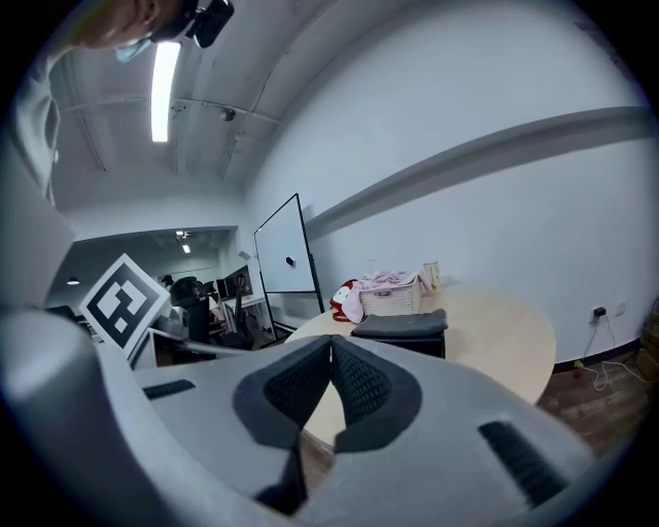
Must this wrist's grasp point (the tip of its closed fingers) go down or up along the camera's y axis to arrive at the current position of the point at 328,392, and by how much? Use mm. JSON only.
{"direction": "down", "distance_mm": 240}

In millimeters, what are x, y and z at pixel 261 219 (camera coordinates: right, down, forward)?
(-1082, -640, 2257)

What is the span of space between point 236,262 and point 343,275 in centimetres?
374.7

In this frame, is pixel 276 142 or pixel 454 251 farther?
pixel 276 142

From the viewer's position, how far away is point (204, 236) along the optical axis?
171.95 inches

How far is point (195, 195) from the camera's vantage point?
2161 mm

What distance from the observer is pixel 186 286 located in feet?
2.438

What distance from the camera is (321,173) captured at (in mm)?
1237

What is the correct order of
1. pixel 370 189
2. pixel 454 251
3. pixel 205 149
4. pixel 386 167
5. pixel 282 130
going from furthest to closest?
pixel 205 149 > pixel 282 130 > pixel 370 189 > pixel 386 167 > pixel 454 251

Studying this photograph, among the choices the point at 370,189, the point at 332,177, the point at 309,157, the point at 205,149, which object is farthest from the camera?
the point at 205,149

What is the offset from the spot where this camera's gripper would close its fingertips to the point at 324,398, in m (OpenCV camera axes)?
(-0.005, 0.242, 0.161)

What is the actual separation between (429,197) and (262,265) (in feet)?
6.588

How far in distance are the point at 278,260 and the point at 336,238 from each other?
71.1cm

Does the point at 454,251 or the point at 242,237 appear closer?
the point at 454,251

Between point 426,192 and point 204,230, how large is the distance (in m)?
3.288

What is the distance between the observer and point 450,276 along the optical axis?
2.615 ft

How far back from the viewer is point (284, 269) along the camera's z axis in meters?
1.589

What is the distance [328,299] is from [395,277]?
988 mm

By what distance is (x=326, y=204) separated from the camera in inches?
48.95

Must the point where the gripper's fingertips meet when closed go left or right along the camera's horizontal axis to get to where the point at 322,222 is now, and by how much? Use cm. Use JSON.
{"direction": "left", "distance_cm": 7.0}

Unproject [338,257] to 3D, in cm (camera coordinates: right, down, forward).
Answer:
(6.9, -2.8, 141.7)

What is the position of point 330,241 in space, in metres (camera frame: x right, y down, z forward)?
(-0.007, -0.185, 1.463)

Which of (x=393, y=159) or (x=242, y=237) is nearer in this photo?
(x=393, y=159)

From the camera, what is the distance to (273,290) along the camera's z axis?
1.880 meters

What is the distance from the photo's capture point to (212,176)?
94.68 inches

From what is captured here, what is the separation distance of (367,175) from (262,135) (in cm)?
198.8

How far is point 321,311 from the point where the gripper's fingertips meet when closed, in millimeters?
1195
